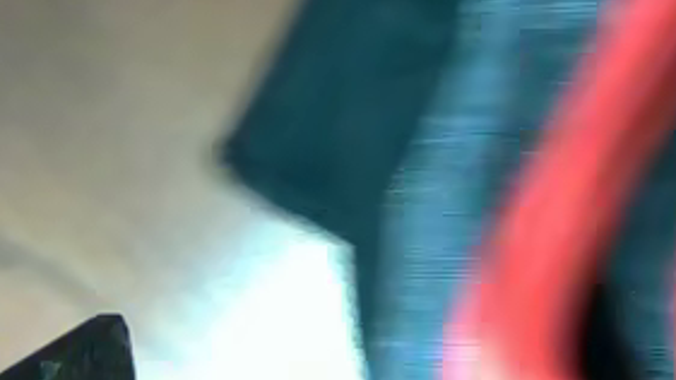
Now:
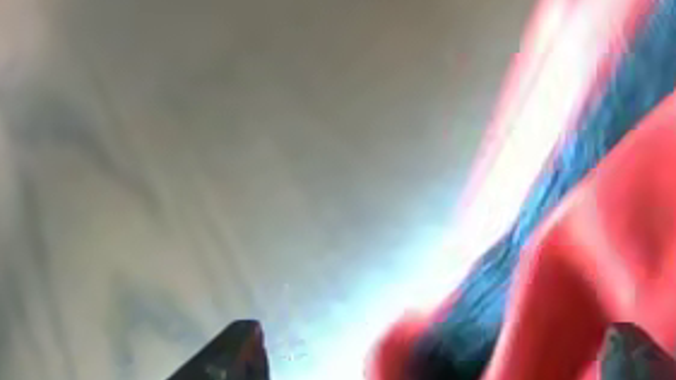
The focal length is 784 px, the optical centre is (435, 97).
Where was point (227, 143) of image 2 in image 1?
[12, 77]
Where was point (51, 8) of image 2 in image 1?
out of view
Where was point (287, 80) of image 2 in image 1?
[52, 6]
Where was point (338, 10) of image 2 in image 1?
out of view
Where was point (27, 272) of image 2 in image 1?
out of view
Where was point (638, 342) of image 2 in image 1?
on the gripper
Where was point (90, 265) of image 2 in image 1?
out of view
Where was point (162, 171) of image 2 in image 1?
out of view
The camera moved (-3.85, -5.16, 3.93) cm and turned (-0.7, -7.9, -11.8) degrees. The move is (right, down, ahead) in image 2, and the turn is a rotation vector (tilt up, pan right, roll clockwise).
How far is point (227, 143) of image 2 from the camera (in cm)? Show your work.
Match in image 1: (12, 77)
Lens distortion: small
Corrected for the turn = (12, 77) rotated by (0.7, 7.9, 11.8) degrees = (155, -1)
Disparity in y = -1 - 143 = -144 px
Pixels from centre = -1 - 97 = -98 px
Depth = (focal length · move down - pixels from centre · move ahead) / disparity = (784 · (-5.16) - (-98) · 3.93) / (-144) = (-4045.44 - (-385.14)) / (-144) = -3660.3 / (-144) = 25.4 cm
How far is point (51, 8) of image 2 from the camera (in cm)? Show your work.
Match in image 1: out of view, so can't triangulate
Estimated depth ≈ 29.7 cm
